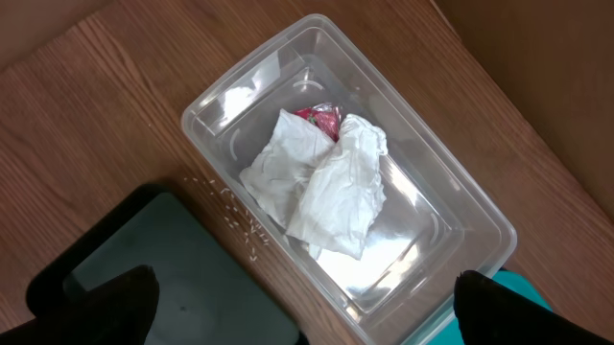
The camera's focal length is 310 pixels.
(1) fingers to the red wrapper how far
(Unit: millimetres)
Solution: 311 mm
